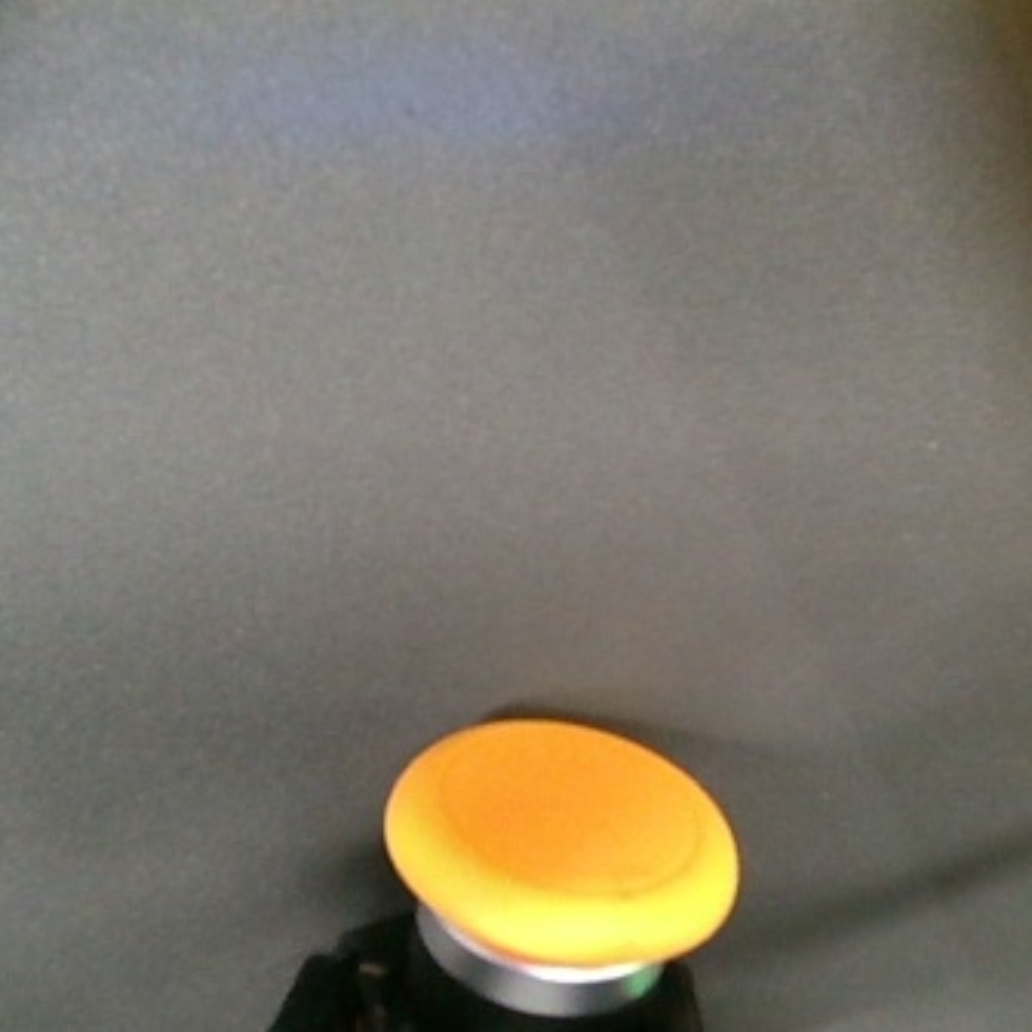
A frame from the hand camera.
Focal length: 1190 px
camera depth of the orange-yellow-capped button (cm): 13.0
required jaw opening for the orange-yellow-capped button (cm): 3.8
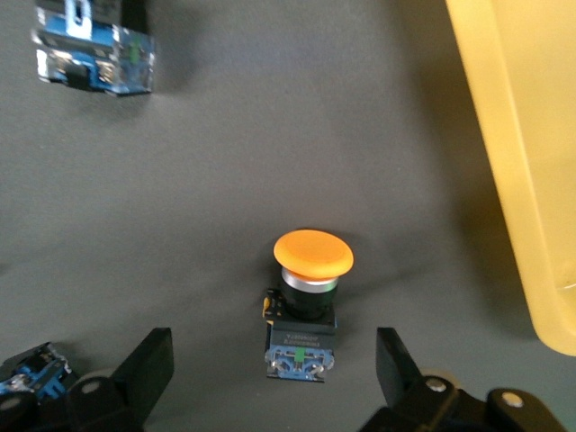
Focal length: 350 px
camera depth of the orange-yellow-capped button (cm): 17.1
